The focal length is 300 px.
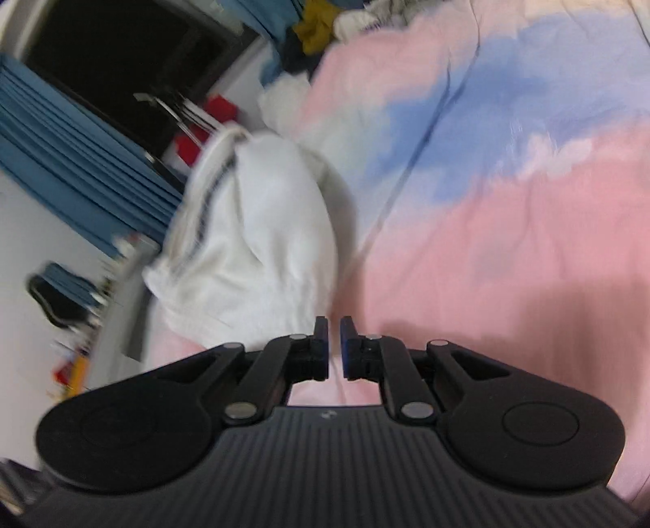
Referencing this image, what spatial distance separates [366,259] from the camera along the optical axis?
10.66 inches

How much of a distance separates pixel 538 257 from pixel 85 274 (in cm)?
226.0

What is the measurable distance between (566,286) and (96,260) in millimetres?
2372

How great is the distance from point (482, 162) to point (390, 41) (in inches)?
13.46

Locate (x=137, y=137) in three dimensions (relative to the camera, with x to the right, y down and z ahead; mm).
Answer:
(-1193, -733, 1473)

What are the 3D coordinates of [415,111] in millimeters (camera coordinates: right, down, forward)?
(96, -166, 309)

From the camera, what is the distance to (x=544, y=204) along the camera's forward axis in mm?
179

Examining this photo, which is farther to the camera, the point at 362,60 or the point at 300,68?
the point at 300,68

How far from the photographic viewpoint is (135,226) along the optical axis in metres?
1.72

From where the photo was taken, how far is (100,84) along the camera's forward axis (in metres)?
1.18

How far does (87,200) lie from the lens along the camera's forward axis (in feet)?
4.99

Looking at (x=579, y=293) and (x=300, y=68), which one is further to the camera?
(x=300, y=68)

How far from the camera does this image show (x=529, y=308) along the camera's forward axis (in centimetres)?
16.0

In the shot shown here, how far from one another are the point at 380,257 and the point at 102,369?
144.7cm

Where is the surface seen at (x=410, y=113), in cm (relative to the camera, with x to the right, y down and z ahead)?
(9.1, -16.5, 31.3)

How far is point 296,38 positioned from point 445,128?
1080mm

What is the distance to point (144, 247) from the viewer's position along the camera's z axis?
5.425 ft

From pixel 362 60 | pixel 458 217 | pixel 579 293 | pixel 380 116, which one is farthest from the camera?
pixel 362 60

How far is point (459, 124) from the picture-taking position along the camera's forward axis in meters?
0.27

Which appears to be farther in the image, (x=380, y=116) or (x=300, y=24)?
(x=300, y=24)

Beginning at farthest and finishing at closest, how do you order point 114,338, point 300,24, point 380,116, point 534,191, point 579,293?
point 114,338 > point 300,24 > point 380,116 > point 534,191 > point 579,293

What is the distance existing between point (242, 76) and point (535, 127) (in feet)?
4.98

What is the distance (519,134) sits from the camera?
8.51 inches
